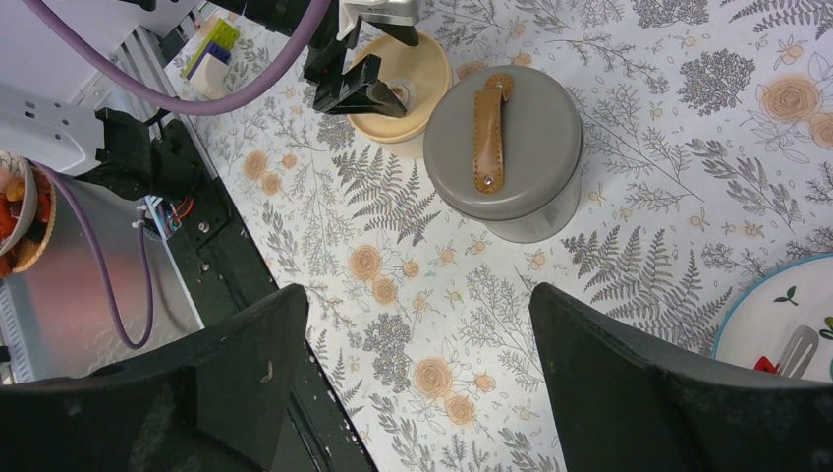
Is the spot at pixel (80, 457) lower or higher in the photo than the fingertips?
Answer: The spot at pixel (80, 457) is lower in the photo.
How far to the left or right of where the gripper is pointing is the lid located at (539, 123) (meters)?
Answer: I'd say 0.077 meters right.
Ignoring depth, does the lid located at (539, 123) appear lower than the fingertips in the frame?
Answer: No.
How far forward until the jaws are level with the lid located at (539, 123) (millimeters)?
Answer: Roughly 150 millimeters ahead of the tips.
